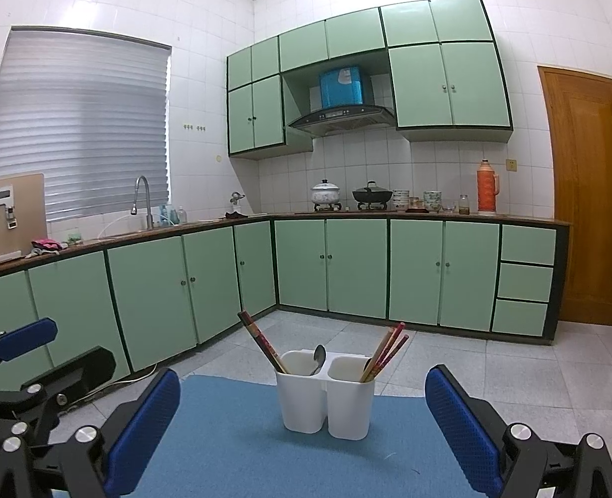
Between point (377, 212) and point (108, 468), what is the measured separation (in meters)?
2.116

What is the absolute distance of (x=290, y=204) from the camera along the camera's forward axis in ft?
9.799

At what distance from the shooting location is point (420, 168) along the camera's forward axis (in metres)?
2.302

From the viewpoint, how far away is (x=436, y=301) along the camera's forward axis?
6.102ft

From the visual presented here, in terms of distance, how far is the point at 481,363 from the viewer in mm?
1426

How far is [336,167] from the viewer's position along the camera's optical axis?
2.680 meters

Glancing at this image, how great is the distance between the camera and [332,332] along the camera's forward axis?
6.667 feet

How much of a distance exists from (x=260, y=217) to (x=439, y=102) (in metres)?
1.561

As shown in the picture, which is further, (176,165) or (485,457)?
(176,165)

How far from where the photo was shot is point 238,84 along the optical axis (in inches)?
100.00

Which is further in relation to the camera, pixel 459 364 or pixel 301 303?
pixel 301 303

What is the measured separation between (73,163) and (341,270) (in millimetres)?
2021

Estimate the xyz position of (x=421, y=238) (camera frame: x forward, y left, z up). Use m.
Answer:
(1.858, -0.735, 0.080)

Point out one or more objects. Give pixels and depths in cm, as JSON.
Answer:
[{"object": "sink tap", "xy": [148, 214], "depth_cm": 190.4}, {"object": "blinds", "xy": [78, 125], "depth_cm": 149.4}]

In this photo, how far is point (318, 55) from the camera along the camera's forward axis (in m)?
2.093

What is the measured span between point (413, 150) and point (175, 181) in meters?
1.911

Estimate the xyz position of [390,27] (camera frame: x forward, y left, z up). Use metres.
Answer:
(1.757, -0.612, 1.646)

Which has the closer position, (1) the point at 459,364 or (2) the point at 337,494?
(2) the point at 337,494
